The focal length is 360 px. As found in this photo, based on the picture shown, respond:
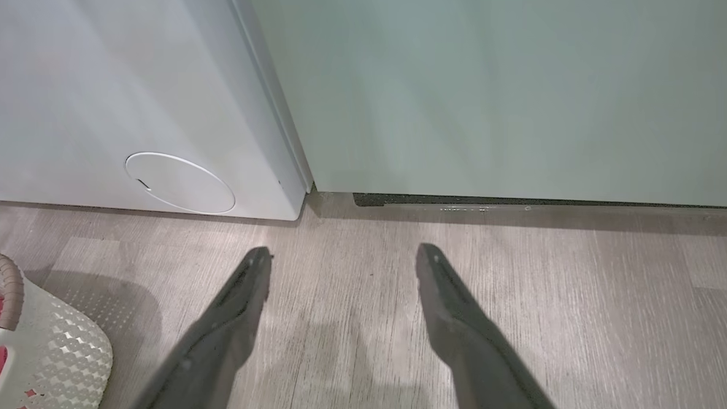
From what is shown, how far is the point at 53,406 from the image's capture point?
0.274 metres

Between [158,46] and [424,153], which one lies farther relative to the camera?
[424,153]

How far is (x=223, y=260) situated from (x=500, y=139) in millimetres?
326

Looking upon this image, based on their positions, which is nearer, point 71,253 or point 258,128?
point 258,128

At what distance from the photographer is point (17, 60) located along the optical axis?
229 mm

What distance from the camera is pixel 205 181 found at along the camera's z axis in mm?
345

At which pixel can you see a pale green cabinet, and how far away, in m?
(530,66), 0.203 m

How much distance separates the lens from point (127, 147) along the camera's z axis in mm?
309

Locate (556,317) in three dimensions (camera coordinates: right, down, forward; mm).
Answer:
(182, 107, 348)

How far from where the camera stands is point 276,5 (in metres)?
0.184

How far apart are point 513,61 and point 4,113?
16.29 inches

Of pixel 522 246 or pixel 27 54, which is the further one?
pixel 522 246

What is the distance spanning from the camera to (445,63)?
0.206 metres

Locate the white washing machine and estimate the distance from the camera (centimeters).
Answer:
[56, 82], 24.4 centimeters

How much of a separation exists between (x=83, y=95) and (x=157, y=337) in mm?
255

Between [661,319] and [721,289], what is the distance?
7.2 cm

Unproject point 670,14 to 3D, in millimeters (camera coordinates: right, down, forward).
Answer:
(146, -90, 170)

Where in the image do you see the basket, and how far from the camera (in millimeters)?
(56,366), 278 millimeters

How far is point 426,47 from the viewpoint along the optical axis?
198mm

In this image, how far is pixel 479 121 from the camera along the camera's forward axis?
0.795ft
